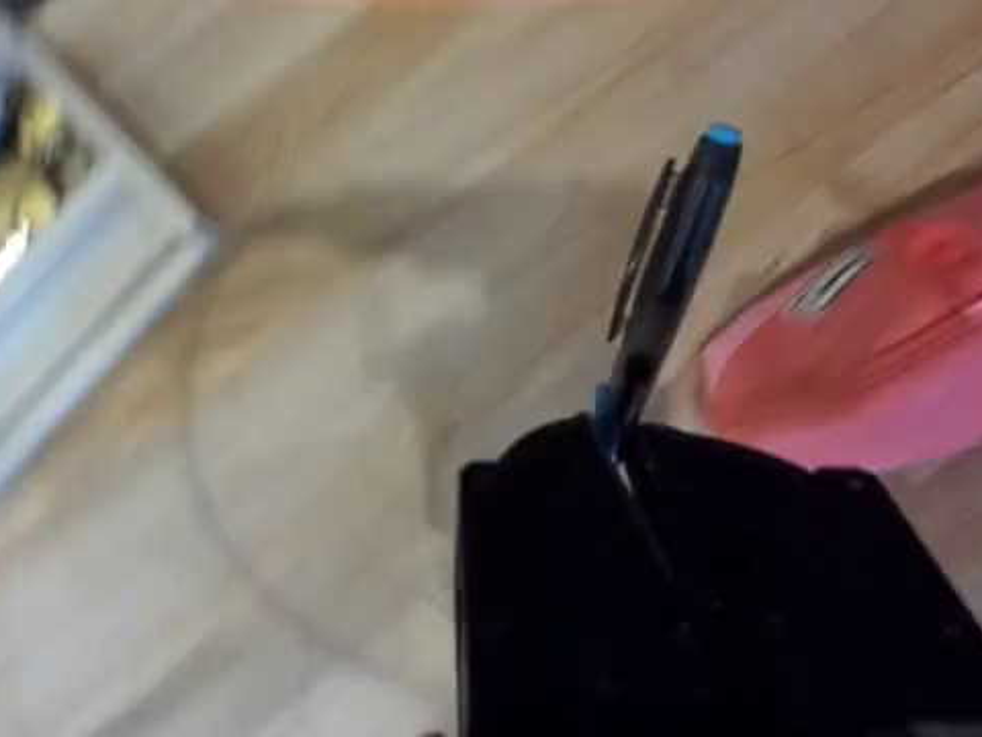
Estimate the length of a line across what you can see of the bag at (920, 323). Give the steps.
Physical span ≈ 9.3 cm
Edge pixels: (884, 228), (967, 446)
Span in pixels = √((967 - 884)² + (446 - 228)²) = 233 px
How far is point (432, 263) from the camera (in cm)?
34.1
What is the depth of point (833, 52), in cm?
33.1
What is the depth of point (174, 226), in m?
0.301
